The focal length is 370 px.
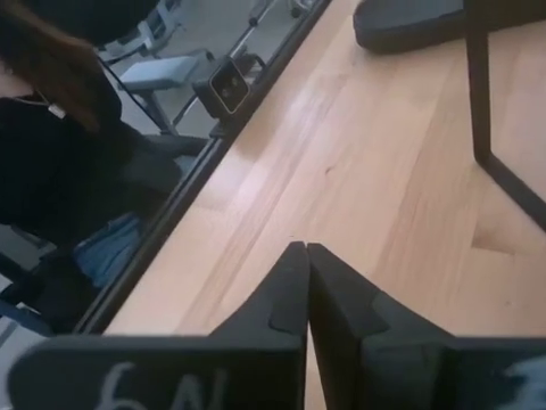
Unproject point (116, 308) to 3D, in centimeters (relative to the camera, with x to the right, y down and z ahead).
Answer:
(-12.8, 8.4, 30.4)

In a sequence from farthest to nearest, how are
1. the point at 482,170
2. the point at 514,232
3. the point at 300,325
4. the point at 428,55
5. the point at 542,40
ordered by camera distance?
the point at 428,55
the point at 542,40
the point at 482,170
the point at 514,232
the point at 300,325

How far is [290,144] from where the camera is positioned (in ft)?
1.099

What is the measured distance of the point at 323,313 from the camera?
83 millimetres

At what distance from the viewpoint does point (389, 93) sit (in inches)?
12.48

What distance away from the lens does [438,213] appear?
0.226 metres

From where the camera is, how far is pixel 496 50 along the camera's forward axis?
292mm

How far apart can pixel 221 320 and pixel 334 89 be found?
0.237 metres

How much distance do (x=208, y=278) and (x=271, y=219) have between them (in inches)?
2.54

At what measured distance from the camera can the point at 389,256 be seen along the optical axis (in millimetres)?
222

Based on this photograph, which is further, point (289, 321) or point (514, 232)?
point (514, 232)

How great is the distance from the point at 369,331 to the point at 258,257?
20.9 centimetres

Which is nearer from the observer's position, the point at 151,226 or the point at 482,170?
the point at 482,170

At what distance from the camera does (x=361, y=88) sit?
340mm

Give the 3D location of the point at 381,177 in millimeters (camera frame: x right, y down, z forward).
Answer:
(77, -20, 264)

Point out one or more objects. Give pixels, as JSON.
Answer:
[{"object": "person", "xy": [15, 126]}]

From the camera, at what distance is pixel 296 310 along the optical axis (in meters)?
0.068

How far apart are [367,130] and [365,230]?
0.321 feet
